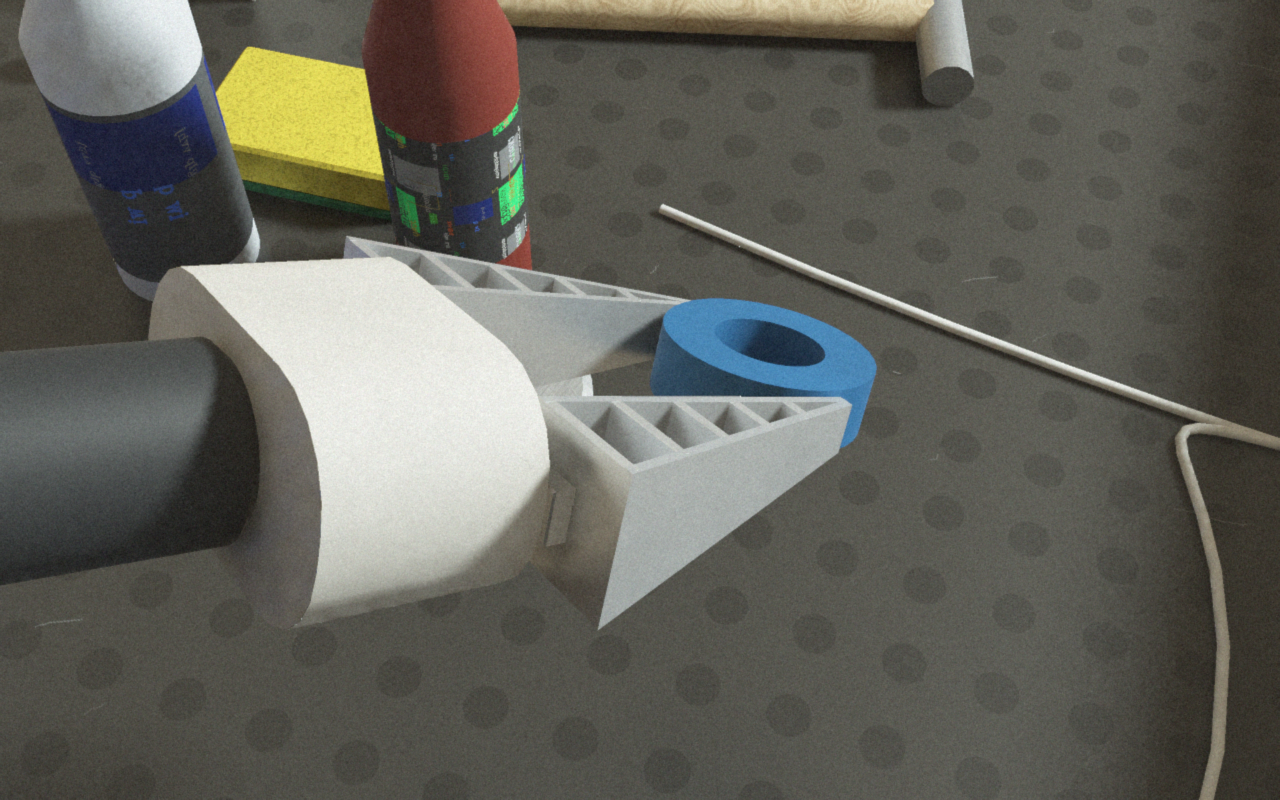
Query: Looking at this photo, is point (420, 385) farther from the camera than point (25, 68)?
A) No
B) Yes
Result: A)
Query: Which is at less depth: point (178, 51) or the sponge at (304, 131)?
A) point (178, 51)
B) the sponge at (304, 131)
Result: A)
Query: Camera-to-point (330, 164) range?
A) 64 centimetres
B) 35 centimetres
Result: A)
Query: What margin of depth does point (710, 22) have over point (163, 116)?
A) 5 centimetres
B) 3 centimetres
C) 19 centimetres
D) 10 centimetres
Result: C)
